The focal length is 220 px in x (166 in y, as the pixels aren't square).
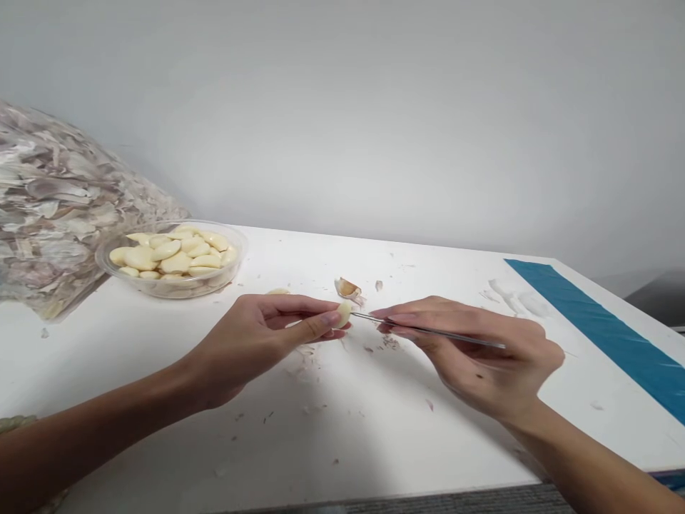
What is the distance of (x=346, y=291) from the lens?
0.29 m

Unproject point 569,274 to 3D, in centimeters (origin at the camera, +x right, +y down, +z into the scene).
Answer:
(48.4, 4.9, 54.8)

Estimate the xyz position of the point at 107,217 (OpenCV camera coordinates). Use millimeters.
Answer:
(-237, -53, 200)

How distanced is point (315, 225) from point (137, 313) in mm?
459

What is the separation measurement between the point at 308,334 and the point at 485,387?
10.6cm

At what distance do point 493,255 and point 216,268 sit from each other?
21.69 inches

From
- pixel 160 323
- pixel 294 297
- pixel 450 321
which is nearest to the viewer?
pixel 450 321

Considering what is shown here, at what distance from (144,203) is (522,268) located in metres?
0.67

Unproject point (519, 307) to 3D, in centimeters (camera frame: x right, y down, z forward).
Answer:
(26.6, 10.2, 37.9)

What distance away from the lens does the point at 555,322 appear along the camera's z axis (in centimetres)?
37.4

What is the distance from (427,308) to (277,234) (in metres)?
0.32

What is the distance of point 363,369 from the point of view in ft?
0.73

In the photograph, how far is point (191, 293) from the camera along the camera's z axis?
0.740 ft

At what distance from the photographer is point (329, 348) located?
0.758 ft

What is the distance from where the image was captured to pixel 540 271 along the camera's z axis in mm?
518

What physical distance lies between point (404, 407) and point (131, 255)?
0.31 meters

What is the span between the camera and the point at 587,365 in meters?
0.31

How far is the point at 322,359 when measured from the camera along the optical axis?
0.22 m

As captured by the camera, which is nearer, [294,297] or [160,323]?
[294,297]

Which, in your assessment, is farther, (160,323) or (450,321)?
(160,323)

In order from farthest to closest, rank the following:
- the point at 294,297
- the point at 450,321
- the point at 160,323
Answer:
the point at 160,323, the point at 294,297, the point at 450,321

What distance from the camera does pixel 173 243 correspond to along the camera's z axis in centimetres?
20.3
